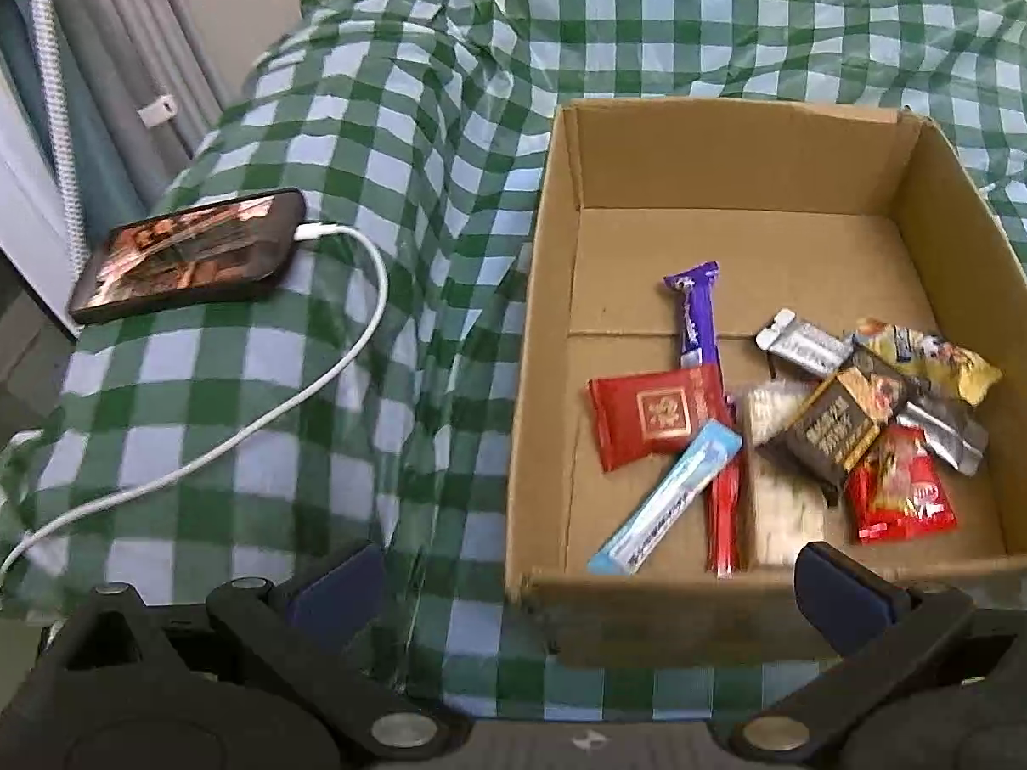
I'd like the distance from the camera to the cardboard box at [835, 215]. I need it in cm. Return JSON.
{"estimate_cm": 47.9}
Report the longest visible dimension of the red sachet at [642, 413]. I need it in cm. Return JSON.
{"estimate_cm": 7.7}
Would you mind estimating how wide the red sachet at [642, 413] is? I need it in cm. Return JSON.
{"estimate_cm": 4.8}
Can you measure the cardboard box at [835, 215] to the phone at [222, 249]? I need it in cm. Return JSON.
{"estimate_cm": 44.8}
